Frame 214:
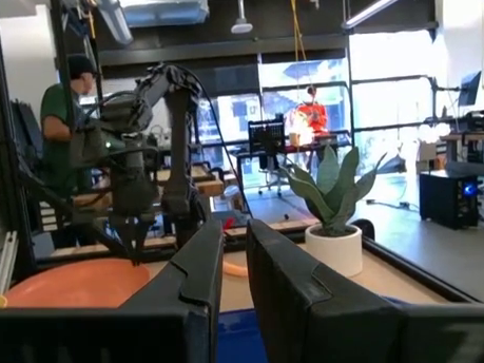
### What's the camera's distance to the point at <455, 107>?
Maybe 3.93 metres.

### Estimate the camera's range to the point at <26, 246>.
Roughly 0.69 metres from the viewpoint.

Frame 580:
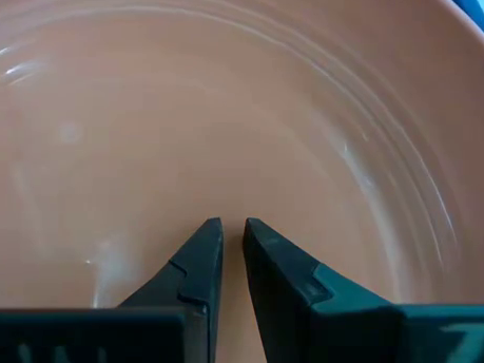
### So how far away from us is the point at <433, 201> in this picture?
Depth: 0.12 metres.

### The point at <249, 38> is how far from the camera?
0.12 metres, roughly.

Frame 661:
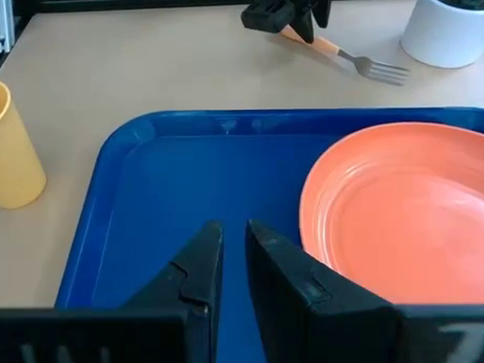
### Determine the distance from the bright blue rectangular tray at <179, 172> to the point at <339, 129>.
roughly 0.18 metres

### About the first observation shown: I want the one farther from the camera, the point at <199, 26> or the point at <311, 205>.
The point at <199, 26>.

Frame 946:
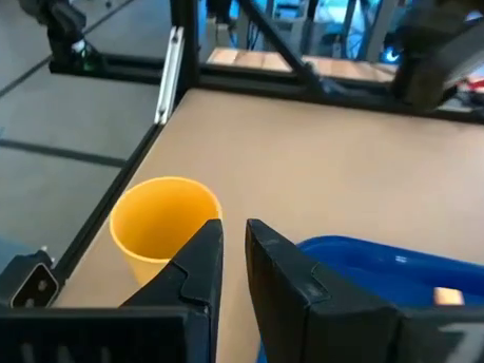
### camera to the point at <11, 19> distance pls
Looks like 3.16 metres.

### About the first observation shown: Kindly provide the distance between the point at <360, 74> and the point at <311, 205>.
It comes to 4.85 metres.

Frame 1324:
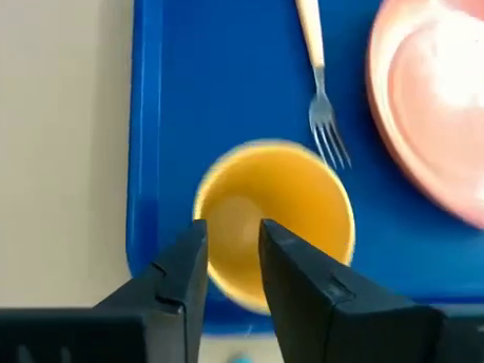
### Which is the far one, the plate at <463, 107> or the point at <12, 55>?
The plate at <463, 107> sits farther back.

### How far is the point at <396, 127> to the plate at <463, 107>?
Approximately 0.08 metres.

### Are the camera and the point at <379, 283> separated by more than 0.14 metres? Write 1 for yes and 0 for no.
1

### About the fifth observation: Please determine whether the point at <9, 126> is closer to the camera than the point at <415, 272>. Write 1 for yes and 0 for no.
1

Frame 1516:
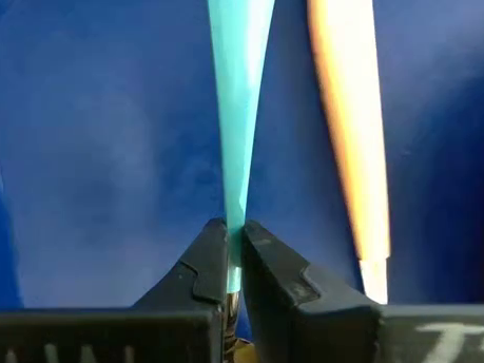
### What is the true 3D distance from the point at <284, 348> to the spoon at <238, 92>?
~0.06 metres

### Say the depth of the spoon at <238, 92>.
Close to 0.10 metres.

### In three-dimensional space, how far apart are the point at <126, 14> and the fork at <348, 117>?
About 0.09 metres, straight-line.

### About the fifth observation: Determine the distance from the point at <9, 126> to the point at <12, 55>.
It's about 0.06 metres.

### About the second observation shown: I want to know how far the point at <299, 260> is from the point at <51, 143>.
Approximately 0.08 metres.

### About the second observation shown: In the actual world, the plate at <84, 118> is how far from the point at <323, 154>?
0.08 metres or so.

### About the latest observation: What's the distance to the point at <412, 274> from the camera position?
Its depth is about 0.15 metres.

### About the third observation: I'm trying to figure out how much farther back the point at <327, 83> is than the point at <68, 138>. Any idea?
Roughly 0.07 metres farther from the camera.

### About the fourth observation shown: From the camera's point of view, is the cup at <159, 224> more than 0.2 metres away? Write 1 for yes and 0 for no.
1

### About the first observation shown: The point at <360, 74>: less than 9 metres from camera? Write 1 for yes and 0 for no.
1

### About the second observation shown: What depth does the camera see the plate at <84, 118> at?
I'd say 0.11 metres.

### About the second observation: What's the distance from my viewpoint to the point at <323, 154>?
Somewhere near 0.12 metres.

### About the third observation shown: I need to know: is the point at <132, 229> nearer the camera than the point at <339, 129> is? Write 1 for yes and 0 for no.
1

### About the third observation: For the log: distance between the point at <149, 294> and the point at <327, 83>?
approx 0.43 metres

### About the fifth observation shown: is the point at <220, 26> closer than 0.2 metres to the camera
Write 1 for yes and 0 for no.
0

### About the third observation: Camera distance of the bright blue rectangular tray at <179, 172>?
0.35 metres.

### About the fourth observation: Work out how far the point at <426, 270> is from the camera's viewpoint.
0.33 metres from the camera.

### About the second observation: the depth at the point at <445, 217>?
Close to 0.12 metres.

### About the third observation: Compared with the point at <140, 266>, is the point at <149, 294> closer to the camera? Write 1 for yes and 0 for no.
1

